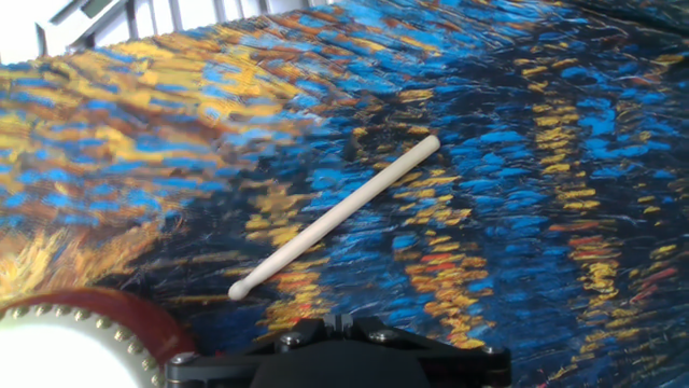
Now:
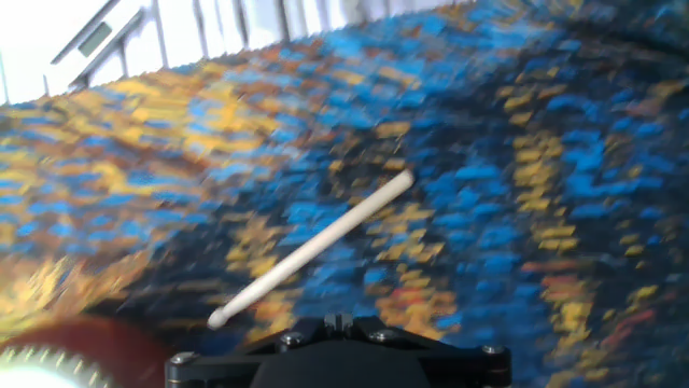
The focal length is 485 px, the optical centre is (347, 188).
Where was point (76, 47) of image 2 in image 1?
[79, 7]
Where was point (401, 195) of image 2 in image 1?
[426, 159]
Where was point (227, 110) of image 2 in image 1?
[245, 74]
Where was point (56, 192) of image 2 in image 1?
[52, 159]
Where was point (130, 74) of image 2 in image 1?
[140, 36]
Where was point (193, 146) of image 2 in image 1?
[208, 110]
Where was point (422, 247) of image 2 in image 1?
[450, 210]
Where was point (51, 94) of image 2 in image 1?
[50, 54]
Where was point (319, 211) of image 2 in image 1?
[344, 177]
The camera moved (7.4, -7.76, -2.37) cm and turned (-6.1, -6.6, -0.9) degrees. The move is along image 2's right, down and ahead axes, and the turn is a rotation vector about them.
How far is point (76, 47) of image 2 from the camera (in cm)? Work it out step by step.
Same point in image 1: (79, 7)
Lens distortion: small
Without the rotation = (79, 7) rotated by (6.1, 6.6, 0.9) degrees = (141, -46)
Parallax in y = -46 - 47 = -93 px
Pixels from centre = -46 - 188 = -234 px
Depth = (focal length * move down - pixels from centre * move ahead) / parallax = (485 * (-7.76) - (-234) * (-2.37)) / (-93) = (-3763.6 - 554.58) / (-93) = -4318.18 / (-93) = 46.4 cm
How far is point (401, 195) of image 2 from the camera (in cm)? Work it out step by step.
Same point in image 1: (426, 159)
Lens distortion: small
Without the rotation = (426, 159) rotated by (6.1, 6.6, 0.9) degrees = (487, 107)
Parallax in y = 107 - 195 = -88 px
Pixels from centre = 107 - 188 = -81 px
Depth = (focal length * move down - pixels from centre * move ahead) / parallax = (485 * (-7.76) - (-81) * (-2.37)) / (-88) = (-3763.6 - 191.97) / (-88) = -3955.57 / (-88) = 44.9 cm
